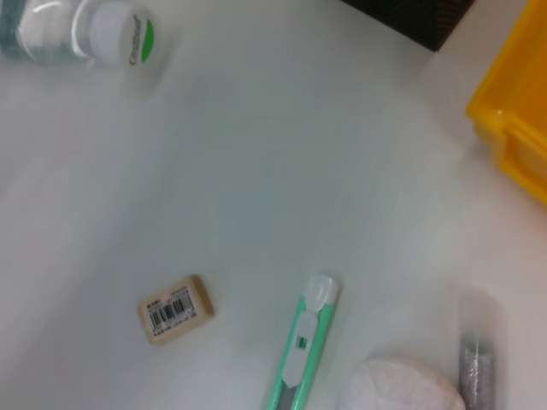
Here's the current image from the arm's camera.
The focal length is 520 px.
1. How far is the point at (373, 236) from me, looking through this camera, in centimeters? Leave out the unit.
23.9
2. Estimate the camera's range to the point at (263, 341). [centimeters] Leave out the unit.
24.4
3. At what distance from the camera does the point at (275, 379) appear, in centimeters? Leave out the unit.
23.9
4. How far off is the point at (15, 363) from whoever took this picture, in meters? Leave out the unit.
0.276
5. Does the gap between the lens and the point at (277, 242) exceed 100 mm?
Yes
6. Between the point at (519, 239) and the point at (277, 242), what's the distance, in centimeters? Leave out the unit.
10.7
